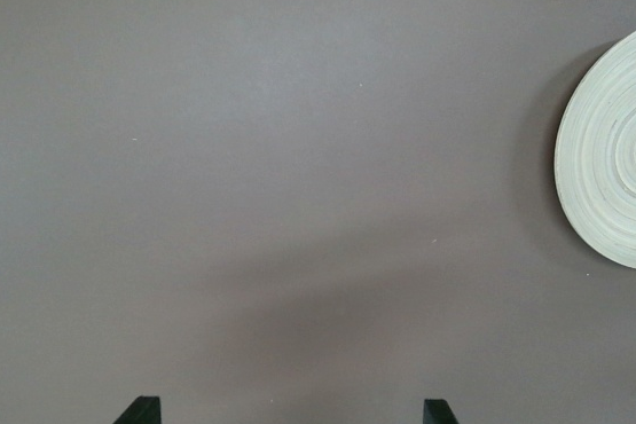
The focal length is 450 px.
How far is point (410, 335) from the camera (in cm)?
59.7
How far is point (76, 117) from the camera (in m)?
0.531
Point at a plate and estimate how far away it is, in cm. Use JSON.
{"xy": [620, 146], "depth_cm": 53.9}
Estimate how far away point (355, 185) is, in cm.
55.2
